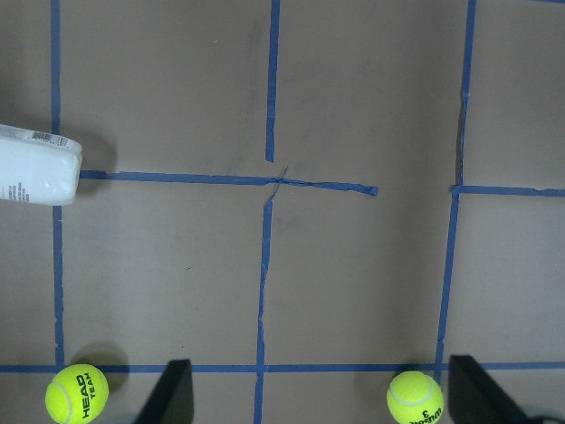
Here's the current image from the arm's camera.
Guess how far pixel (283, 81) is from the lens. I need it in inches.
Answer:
19.4 inches
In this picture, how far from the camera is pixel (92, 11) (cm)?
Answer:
46.5 centimetres
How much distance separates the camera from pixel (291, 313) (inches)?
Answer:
20.7 inches
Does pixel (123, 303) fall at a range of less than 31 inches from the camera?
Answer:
yes
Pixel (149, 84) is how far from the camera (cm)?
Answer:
47.9 centimetres
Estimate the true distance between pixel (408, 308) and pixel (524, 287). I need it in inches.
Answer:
6.3 inches
